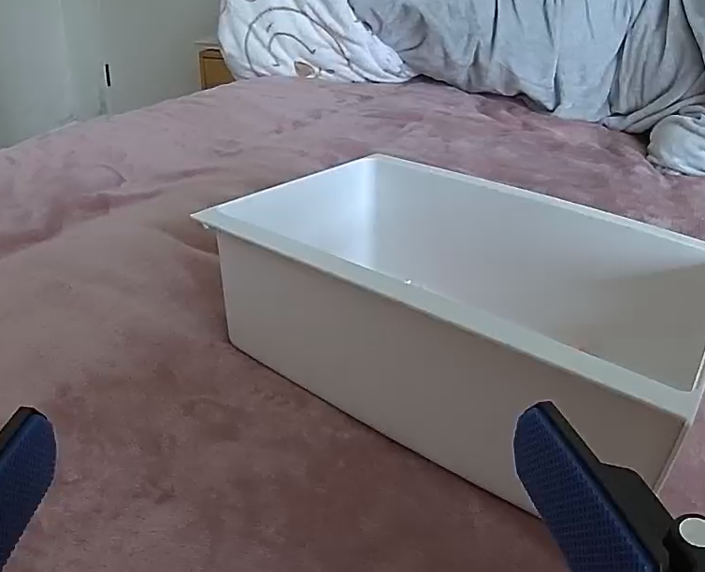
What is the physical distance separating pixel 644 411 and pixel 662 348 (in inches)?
6.91

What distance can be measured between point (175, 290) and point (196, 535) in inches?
8.26

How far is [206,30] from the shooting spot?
6.462ft

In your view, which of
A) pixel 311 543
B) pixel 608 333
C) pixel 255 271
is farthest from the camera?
pixel 608 333

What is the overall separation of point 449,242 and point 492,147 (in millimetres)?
371

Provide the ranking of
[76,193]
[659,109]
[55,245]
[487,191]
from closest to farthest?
[487,191], [55,245], [76,193], [659,109]

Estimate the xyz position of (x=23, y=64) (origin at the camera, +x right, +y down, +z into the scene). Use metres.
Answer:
(-1.393, -0.951, 2.037)

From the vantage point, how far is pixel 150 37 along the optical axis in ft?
7.012

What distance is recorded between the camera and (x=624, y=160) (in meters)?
0.717

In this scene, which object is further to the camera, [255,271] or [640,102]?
[640,102]

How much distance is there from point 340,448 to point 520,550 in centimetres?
11.0

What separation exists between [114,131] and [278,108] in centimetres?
24.0

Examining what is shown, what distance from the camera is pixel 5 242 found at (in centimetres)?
43.4

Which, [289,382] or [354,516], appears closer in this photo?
[354,516]

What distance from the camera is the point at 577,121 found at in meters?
0.873

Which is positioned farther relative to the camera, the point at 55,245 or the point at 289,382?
the point at 55,245

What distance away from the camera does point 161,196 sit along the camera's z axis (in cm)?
54.3

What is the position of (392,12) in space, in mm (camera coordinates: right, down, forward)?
(75, -446, 869)

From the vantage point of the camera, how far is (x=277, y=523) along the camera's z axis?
25.6 cm

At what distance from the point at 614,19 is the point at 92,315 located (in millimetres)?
841

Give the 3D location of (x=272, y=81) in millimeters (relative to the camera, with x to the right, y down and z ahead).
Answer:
(-128, -340, 907)

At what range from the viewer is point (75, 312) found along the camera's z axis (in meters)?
0.372

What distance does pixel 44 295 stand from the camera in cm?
38.4
